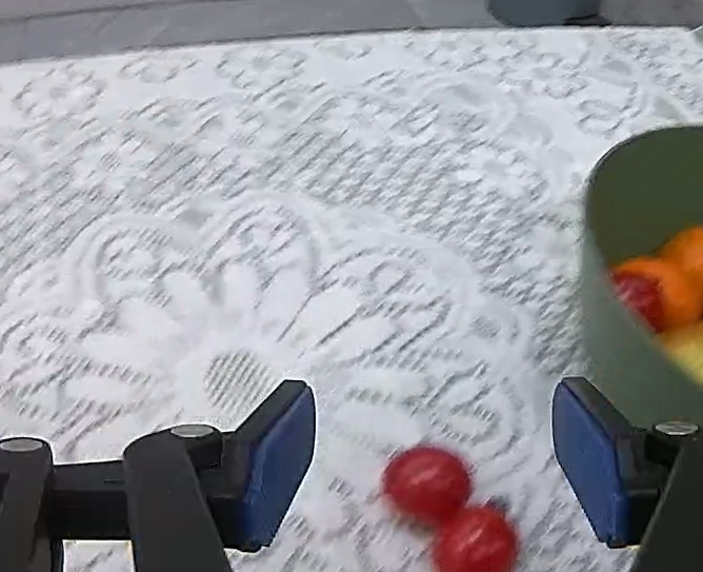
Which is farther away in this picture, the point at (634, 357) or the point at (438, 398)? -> point at (438, 398)
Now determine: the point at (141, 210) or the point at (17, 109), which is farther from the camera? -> point at (17, 109)
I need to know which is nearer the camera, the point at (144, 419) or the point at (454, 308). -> point at (144, 419)
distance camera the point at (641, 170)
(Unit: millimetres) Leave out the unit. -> 334
